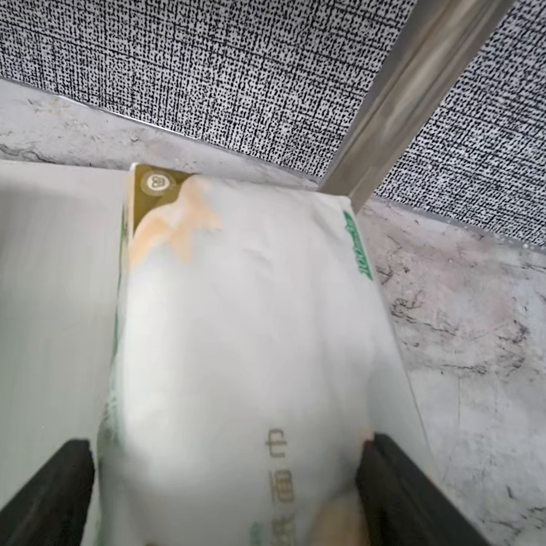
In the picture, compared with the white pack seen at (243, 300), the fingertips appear lower.
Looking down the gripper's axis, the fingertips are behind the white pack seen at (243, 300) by 1.1 in.
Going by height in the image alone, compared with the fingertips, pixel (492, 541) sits lower.
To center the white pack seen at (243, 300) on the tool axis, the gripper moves 0.2 in right and 1.1 in up.
